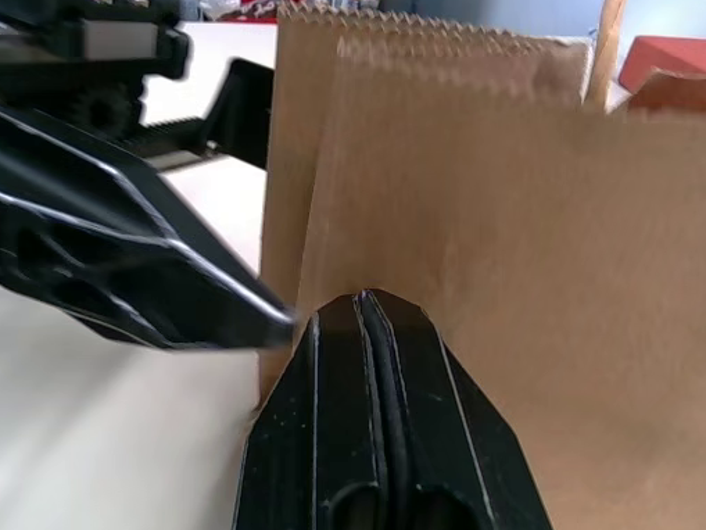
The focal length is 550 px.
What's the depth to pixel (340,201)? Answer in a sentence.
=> From where the picture was taken, pixel (340,201) is about 9.0 cm away.
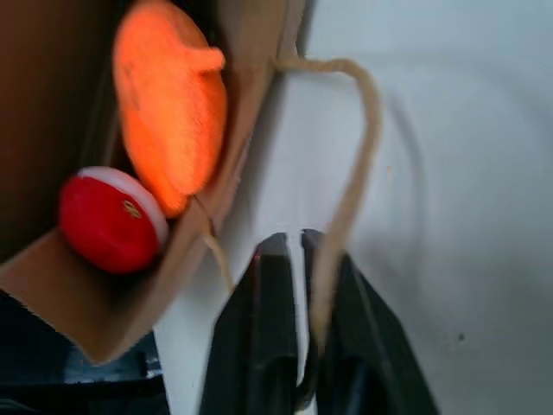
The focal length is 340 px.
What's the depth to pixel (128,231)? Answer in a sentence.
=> From where the picture was taken, pixel (128,231) is about 18.2 cm away.
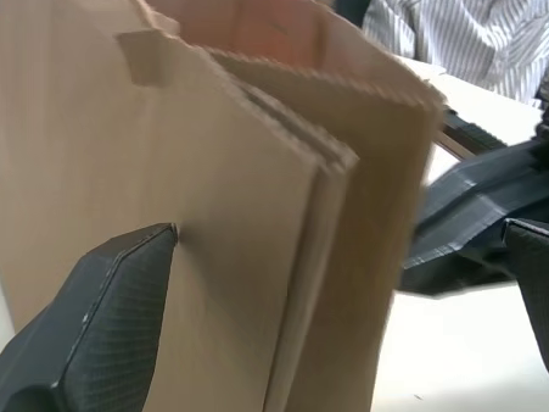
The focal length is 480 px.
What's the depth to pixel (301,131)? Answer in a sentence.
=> From where the picture was taken, pixel (301,131) is about 8.0 cm away.
